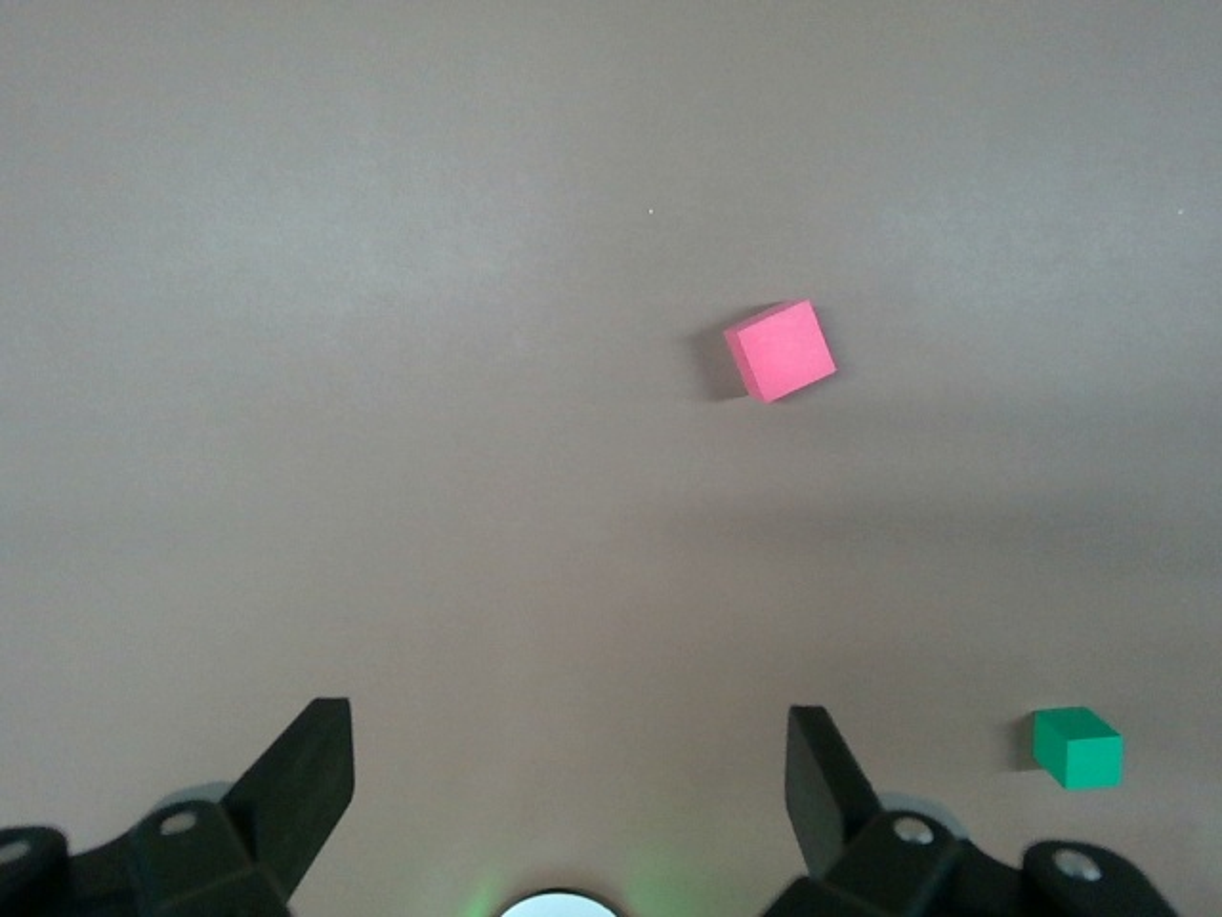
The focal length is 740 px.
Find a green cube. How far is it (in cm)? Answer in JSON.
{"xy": [1079, 746], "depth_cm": 64.0}
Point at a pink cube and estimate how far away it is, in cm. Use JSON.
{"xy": [779, 350], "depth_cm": 56.5}
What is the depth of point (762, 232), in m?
0.597
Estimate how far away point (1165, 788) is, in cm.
70.7
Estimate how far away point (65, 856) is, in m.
0.102
